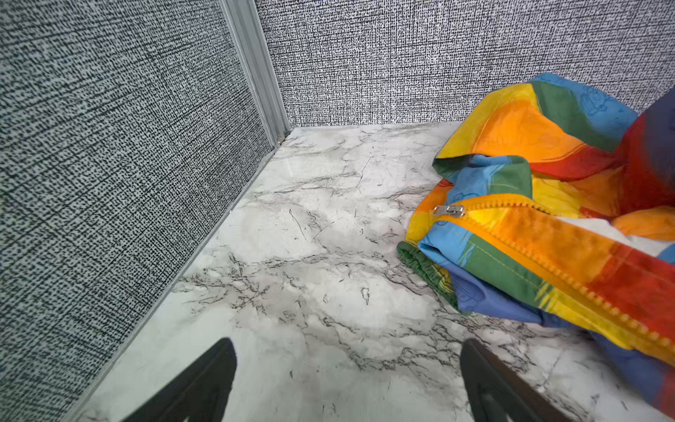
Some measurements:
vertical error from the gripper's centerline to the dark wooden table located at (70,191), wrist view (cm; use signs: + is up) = Dark wooden table not found
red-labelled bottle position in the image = Not found
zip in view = Yes
